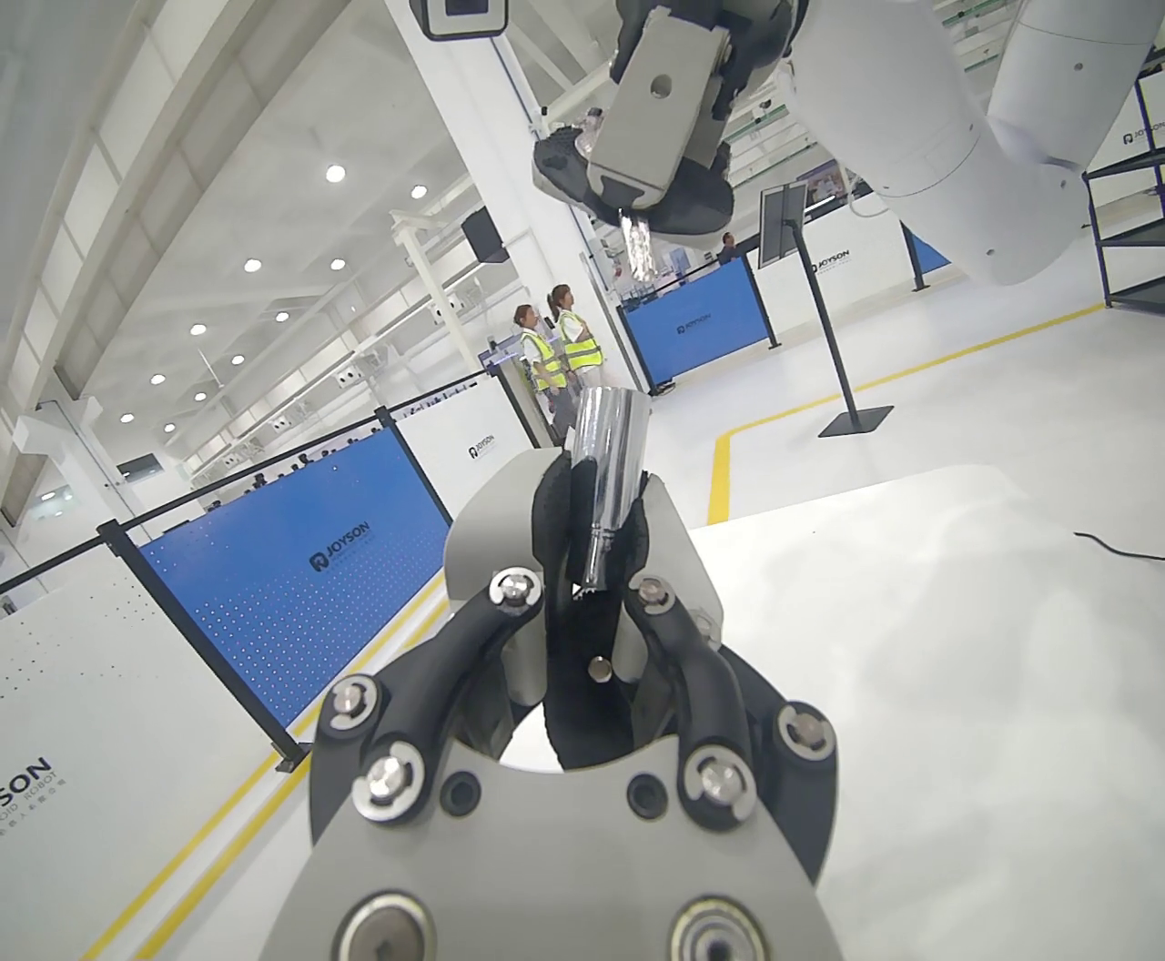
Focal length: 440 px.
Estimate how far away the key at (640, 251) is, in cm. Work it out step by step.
Actual size ~ 1.7 cm
Endpoints: (633, 215), (647, 281)
Apparent size = sqrt((647 - 633)**2 + (281 - 215)**2) = 67 px
Depth = focal length * actual size / apparent size = 440 * 1.7 / 67 = 11.2 cm
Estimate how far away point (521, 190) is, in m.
3.855
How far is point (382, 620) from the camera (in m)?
2.384
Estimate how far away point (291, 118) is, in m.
3.666
